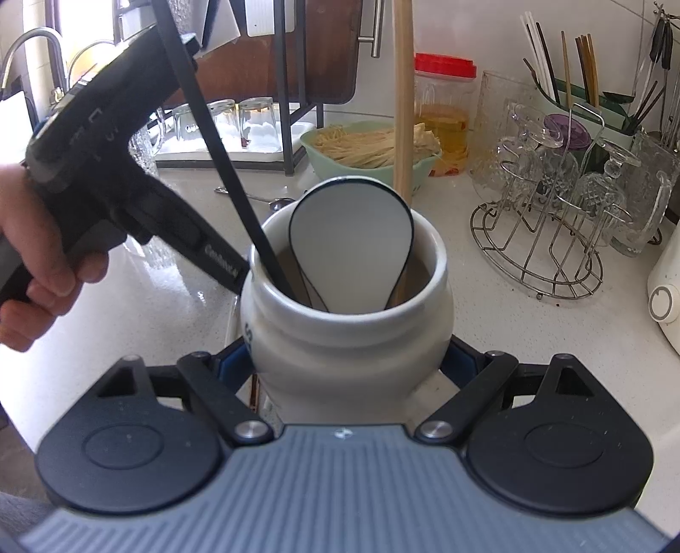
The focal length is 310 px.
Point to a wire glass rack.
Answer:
[540,238]

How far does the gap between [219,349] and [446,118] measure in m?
0.376

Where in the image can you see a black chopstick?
[221, 162]

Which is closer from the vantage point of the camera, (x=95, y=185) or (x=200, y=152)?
(x=95, y=185)

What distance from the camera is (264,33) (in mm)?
298

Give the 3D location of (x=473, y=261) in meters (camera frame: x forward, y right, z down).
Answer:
(0.284, 0.124, -0.001)

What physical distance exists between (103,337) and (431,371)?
0.267 meters

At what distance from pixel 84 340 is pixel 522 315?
1.269 feet

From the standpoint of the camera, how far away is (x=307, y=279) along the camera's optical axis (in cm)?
9.9

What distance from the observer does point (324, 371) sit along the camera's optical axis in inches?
3.26

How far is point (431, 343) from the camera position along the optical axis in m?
0.089

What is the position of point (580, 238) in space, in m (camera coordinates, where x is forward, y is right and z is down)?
(0.301, 0.286, -0.029)

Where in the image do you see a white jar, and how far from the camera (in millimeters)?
(340, 336), 78 millimeters

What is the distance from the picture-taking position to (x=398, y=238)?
9.4 centimetres

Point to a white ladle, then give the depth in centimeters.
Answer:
(353, 247), 9.6 centimeters

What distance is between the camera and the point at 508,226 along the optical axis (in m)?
0.326

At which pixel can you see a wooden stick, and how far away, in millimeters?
(403,98), 105 millimeters

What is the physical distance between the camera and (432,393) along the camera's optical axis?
0.604 feet

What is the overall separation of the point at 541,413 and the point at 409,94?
11.0 centimetres

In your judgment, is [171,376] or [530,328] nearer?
[171,376]

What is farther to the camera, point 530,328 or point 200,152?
point 200,152

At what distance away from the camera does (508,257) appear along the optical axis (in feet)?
0.905
